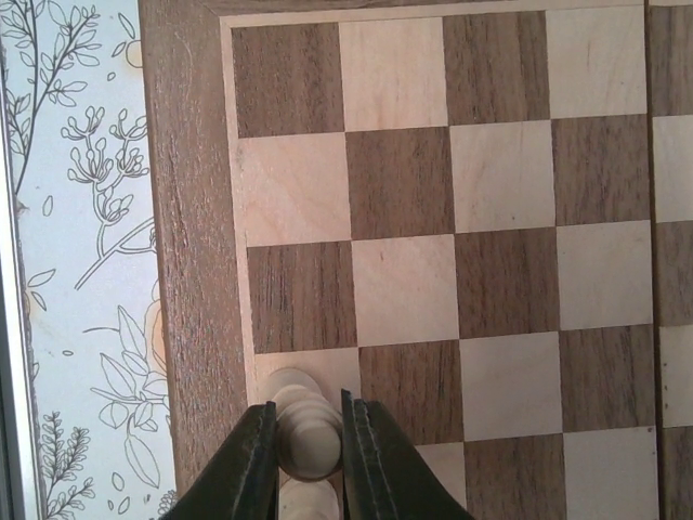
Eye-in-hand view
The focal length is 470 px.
<question>Estimate the distance from the camera to the spot at x=28, y=202. Use a full sentence.</question>
<answer>Relative to the camera, the spot at x=28, y=202 sits at a depth of 5.7 inches.</answer>
<question>How far away does the spot at x=404, y=202 sit from the point where this was shot? Use a full sentence.</question>
<answer>The spot at x=404, y=202 is at a depth of 5.3 inches.</answer>
<question>Along the viewing direction, how far away is the spot at x=235, y=83? Use a full sentence.</question>
<answer>The distance from the camera to the spot at x=235, y=83 is 5.1 inches.</answer>
<question>The spot at x=36, y=250 — depth? Use a full sentence.</question>
<answer>Seen from the camera, the spot at x=36, y=250 lies at a depth of 5.7 inches.</answer>
